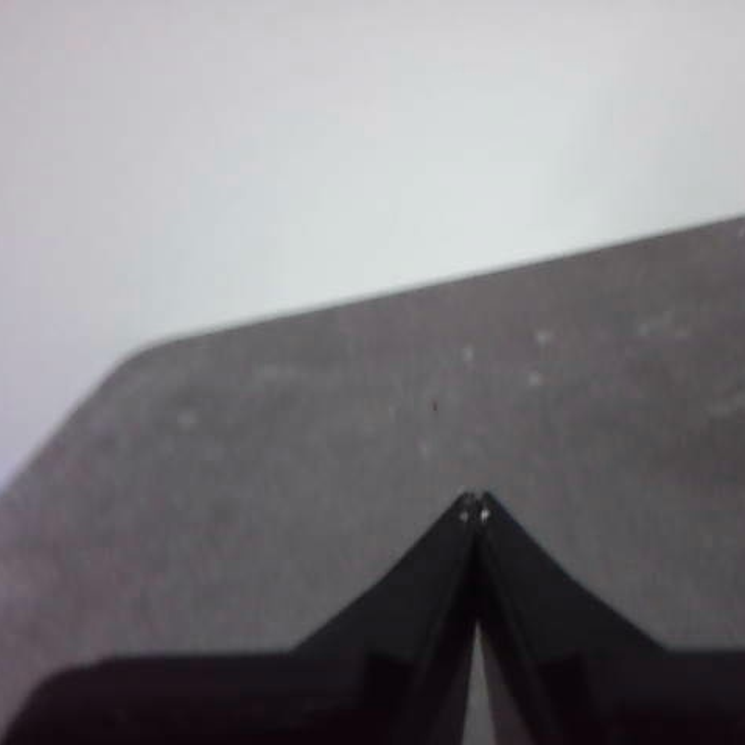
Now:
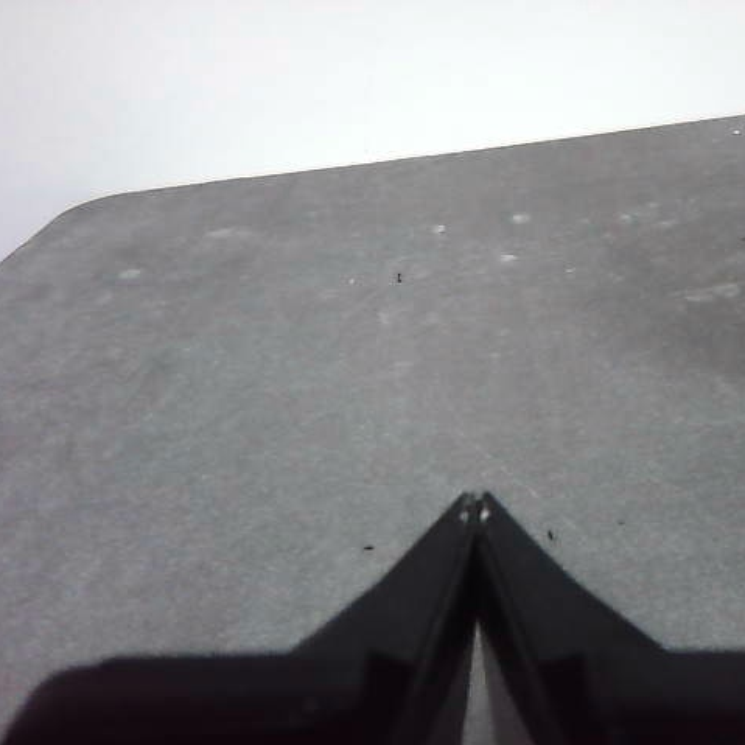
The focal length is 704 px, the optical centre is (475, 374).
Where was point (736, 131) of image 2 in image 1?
[741, 233]
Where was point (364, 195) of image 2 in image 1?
[397, 323]
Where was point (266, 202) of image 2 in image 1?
[308, 337]
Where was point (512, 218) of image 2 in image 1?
[536, 338]
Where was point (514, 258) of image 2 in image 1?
[540, 380]
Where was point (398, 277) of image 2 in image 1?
[434, 406]
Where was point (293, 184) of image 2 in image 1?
[331, 316]
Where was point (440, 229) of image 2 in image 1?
[470, 354]
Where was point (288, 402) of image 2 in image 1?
[340, 542]
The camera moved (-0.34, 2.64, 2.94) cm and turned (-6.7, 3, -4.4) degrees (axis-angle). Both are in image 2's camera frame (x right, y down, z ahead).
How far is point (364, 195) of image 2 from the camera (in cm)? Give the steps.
Same point in image 1: (397, 323)
Lens distortion: small
Corrected for the turn = (397, 323) rotated by (6.7, -3, 4.4) degrees = (365, 231)
Shift in y = 231 − 195 = 36 px
Pixels from centre = 231 − 374 = -143 px
Depth = (focal length × move down − pixels from centre × move ahead) ÷ shift = (704 × 2.64 − (-143) × 2.94) ÷ 36 = (1858.56 − (-420.42)) ÷ 36 = 2278.98 ÷ 36 = 63.3 cm
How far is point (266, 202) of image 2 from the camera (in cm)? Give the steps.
Same point in image 1: (308, 337)
Lens distortion: small
Corrected for the turn = (308, 337) rotated by (6.7, -3, 4.4) degrees = (272, 238)
Shift in y = 238 − 202 = 36 px
Pixels from centre = 238 − 374 = -136 px
Depth = (focal length × move down − pixels from centre × move ahead) ÷ shift = (704 × 2.64 − (-136) × 2.94) ÷ 36 = (1858.56 − (-399.84)) ÷ 36 = 2258.4 ÷ 36 = 62.7 cm
